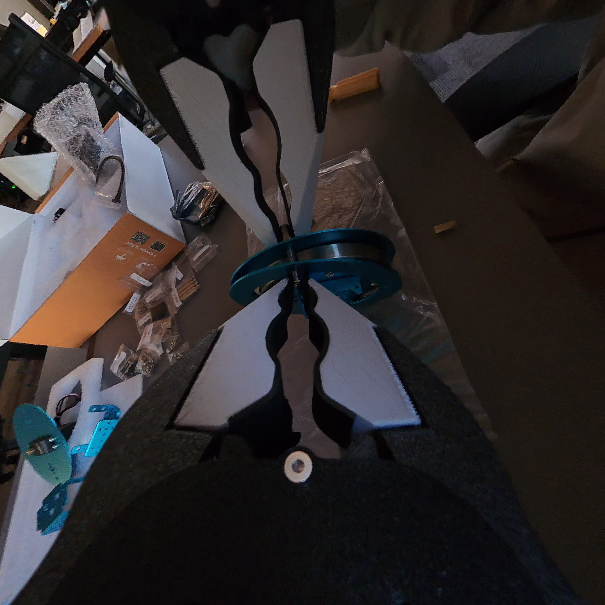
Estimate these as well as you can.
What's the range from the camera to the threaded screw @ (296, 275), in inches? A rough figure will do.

5 in.

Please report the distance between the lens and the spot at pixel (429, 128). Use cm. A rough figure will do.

25 cm.

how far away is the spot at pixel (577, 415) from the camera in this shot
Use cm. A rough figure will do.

15 cm.

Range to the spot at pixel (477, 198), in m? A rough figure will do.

0.21 m.

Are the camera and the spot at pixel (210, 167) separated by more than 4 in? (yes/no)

Yes.

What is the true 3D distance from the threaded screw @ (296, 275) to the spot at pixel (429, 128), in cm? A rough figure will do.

24 cm.

